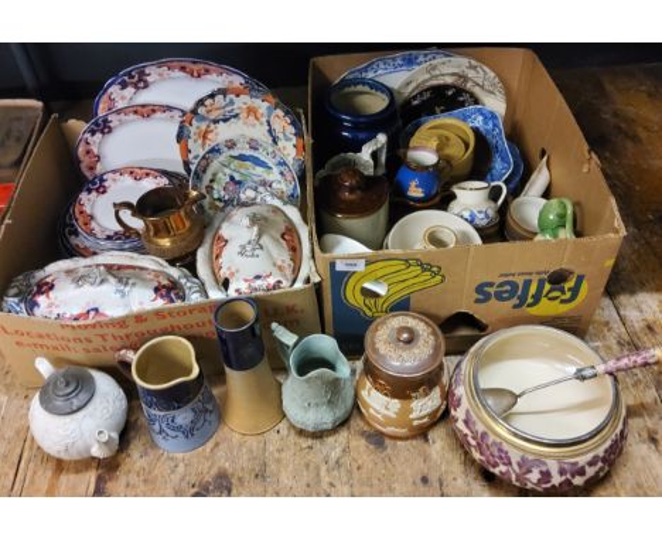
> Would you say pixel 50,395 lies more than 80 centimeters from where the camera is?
Yes.
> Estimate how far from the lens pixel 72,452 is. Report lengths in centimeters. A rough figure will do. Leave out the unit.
129
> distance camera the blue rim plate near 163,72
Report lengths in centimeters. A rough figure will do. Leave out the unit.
164
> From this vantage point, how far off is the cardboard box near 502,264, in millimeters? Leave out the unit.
1311
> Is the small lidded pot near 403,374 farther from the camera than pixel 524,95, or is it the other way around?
pixel 524,95
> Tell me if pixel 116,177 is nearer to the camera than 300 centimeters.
Yes.
